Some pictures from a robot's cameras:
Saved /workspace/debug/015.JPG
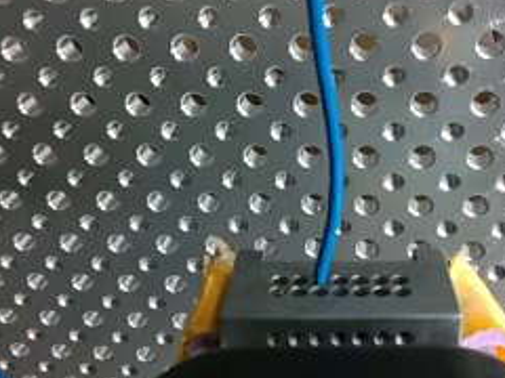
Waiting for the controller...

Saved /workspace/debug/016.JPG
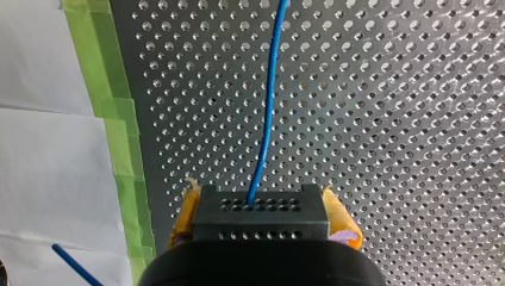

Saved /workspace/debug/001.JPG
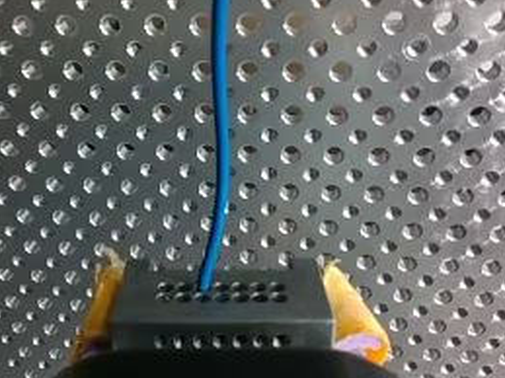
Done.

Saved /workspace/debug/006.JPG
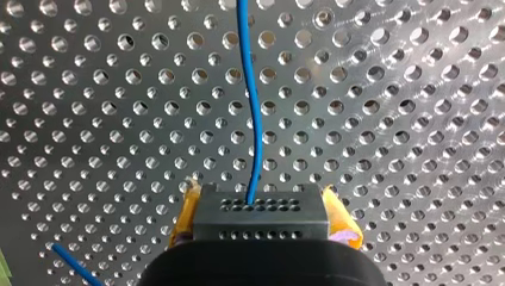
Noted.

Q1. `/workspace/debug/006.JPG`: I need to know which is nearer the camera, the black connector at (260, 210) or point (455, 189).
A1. The black connector at (260, 210)

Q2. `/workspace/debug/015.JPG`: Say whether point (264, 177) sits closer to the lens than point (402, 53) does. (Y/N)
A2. N

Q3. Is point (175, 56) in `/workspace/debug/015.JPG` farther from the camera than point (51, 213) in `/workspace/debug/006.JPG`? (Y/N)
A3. N

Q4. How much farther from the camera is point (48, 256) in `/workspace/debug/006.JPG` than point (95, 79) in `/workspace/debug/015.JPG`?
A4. 0.071 metres

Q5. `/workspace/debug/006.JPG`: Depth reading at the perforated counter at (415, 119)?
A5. Approx. 0.214 metres

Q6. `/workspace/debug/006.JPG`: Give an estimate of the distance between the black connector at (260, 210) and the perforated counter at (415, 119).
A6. Approx. 0.141 metres

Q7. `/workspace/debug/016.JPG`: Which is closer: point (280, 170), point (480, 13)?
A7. Point (480, 13)

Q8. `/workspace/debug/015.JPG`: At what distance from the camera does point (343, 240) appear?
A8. Approx. 0.244 metres

